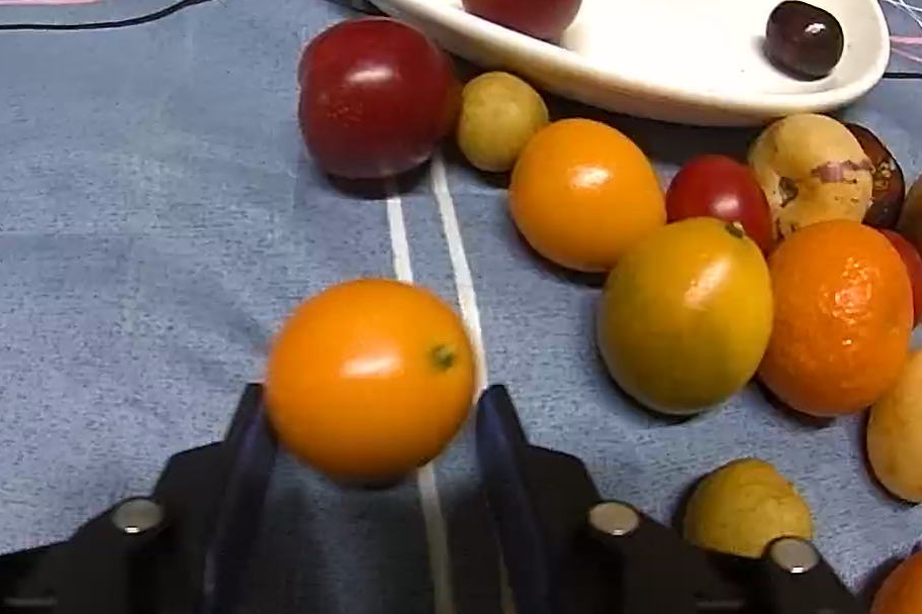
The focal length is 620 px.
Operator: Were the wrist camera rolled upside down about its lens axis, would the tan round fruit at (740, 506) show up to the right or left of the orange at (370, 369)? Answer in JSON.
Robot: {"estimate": "left"}
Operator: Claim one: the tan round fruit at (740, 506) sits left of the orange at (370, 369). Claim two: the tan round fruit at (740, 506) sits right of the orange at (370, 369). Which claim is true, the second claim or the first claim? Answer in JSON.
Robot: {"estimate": "the second claim"}
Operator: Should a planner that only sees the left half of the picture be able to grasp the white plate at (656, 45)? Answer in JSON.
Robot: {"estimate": "no"}
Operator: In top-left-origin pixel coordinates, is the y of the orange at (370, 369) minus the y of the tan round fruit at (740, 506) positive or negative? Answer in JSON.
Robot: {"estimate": "negative"}
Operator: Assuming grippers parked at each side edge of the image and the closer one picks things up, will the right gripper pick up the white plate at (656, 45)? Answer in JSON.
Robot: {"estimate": "yes"}
